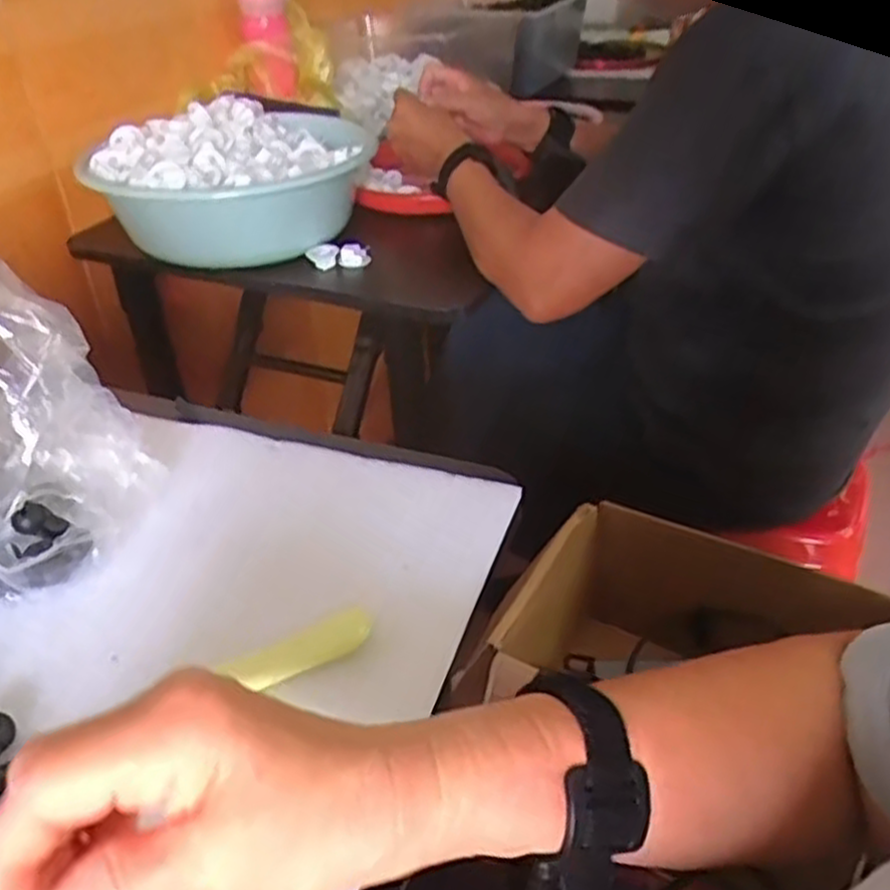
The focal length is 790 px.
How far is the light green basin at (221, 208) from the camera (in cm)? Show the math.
Endpoints: (78, 160), (350, 216)
True size: about 29.3 cm
Apparent size = sqrt((350 - 78)^2 + (216 - 160)^2) = 278 px
Distance = focal length * true size / apparent size = 790 * 29.3 / 278 = 83.3 cm
